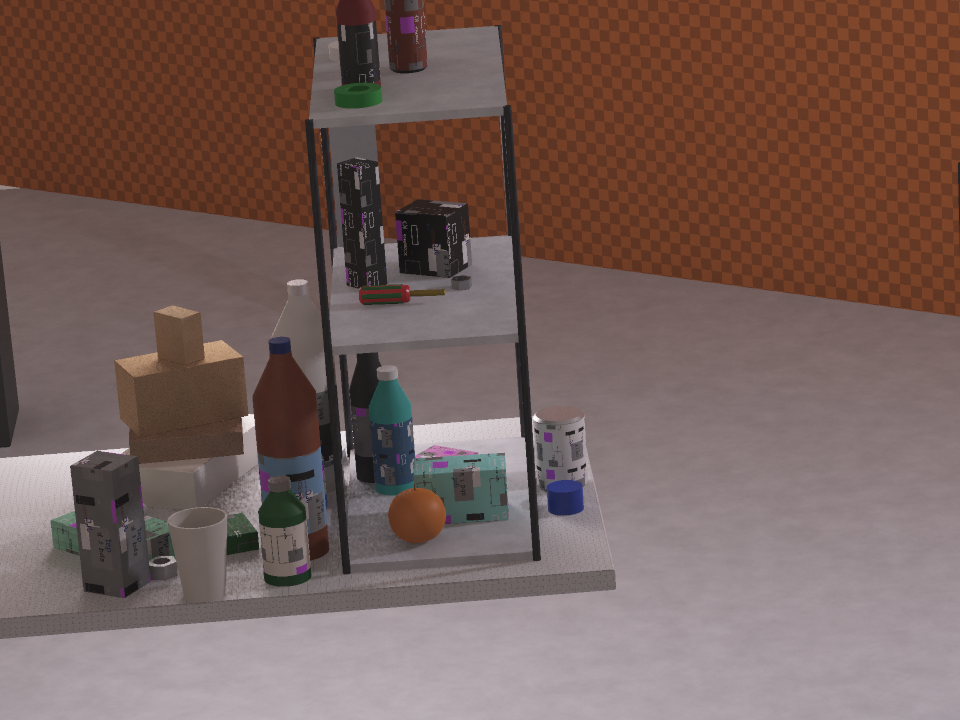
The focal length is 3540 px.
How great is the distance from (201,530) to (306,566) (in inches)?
6.71

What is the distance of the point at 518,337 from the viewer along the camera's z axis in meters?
4.76

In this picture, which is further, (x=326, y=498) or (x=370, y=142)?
(x=370, y=142)

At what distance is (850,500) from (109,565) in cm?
235.5

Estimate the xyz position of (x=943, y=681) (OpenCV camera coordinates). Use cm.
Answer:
(78.5, 54.5, 599.6)

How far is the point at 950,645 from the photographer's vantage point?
20.139 feet

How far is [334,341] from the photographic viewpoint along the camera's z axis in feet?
15.67

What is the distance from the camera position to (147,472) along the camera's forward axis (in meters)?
5.14

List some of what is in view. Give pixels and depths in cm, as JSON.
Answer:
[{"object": "screwdriver", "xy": [392, 294], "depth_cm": 490.4}, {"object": "bottle", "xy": [291, 438], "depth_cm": 485.0}]

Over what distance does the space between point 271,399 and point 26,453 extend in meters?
2.66

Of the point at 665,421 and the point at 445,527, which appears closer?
the point at 445,527

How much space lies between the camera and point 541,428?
507.4 cm

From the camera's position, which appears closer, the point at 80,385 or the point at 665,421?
the point at 665,421

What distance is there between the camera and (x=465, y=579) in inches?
189.25

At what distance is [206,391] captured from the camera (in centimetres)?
517.8

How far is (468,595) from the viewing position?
4806mm

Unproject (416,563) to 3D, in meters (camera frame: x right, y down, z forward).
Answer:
(-0.087, 0.279, 4.856)

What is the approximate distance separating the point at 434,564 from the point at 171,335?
23.21 inches
